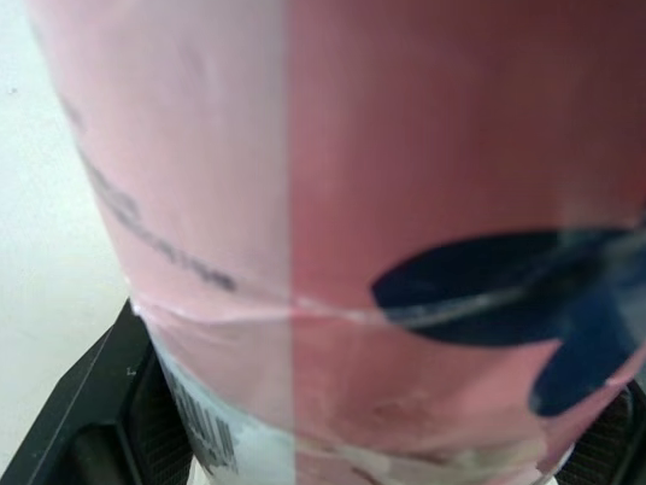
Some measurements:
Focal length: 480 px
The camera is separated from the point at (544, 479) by 7.8 cm.
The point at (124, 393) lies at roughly 6.5 cm from the camera.
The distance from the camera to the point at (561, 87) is 5.9 cm.
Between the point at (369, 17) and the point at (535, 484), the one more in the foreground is the point at (369, 17).
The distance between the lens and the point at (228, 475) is 6.5 cm.
